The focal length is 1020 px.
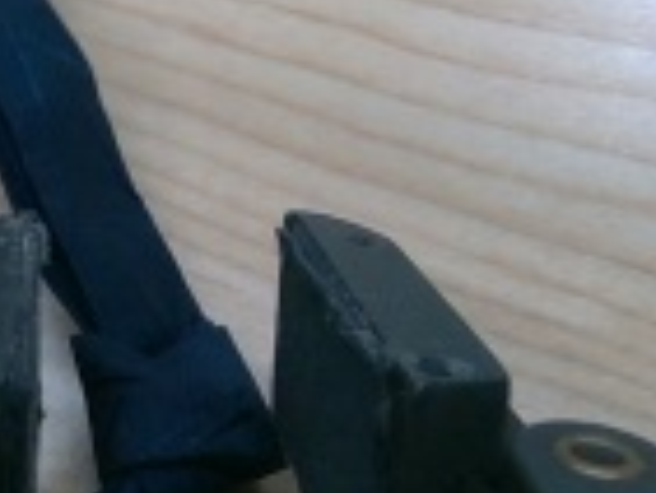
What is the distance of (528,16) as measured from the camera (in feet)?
0.507

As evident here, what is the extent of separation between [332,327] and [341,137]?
0.199 feet

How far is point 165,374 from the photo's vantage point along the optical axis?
9.4cm

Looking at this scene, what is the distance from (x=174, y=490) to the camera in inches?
3.58

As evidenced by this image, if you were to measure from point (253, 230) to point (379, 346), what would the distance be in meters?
0.057

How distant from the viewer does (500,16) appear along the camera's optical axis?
0.507ft

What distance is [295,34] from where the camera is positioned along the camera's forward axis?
150 millimetres

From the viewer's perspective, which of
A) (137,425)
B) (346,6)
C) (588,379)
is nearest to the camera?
(137,425)

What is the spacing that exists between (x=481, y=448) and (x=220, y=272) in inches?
2.29

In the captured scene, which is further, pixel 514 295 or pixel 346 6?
pixel 346 6

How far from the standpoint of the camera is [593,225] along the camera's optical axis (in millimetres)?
136

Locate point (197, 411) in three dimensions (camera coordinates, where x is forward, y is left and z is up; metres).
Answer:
(0.093, 0.012, -0.015)

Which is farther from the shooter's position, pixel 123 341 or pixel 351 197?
pixel 351 197

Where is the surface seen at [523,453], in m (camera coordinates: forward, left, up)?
(0.074, -0.013, -0.014)

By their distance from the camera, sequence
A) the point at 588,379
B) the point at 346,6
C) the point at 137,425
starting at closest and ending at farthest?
the point at 137,425 → the point at 588,379 → the point at 346,6

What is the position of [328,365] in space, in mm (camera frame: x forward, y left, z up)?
(85, 0, -10)

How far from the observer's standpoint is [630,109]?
0.479 feet

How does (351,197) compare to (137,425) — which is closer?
(137,425)

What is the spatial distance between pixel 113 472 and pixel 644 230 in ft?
0.251

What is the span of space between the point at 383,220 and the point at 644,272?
0.031m

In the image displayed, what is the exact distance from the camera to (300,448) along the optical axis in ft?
0.305

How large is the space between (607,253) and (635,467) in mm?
63

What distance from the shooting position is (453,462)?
0.249 feet
